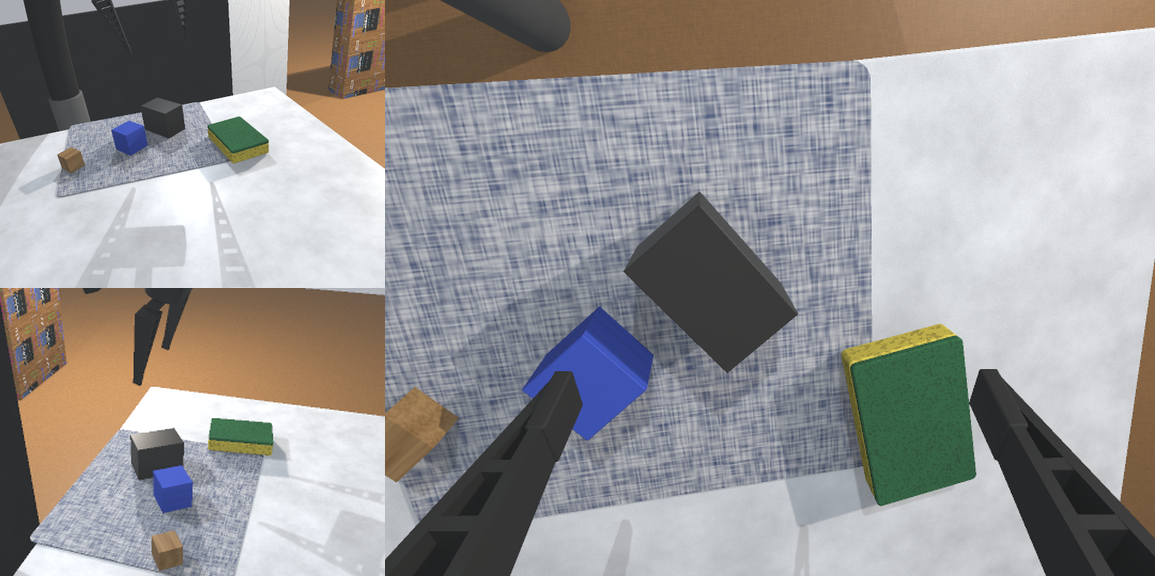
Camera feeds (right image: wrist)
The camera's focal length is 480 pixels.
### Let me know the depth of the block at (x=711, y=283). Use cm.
Approximately 23.9 cm.

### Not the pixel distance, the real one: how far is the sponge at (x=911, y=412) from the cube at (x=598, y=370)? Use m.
My estimate is 0.197 m.

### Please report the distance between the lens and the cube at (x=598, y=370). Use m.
About 0.257 m.

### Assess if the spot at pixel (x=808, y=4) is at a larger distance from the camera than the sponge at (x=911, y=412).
yep

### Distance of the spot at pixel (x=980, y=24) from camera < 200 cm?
yep

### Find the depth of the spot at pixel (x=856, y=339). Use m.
Somewhere near 0.325 m.

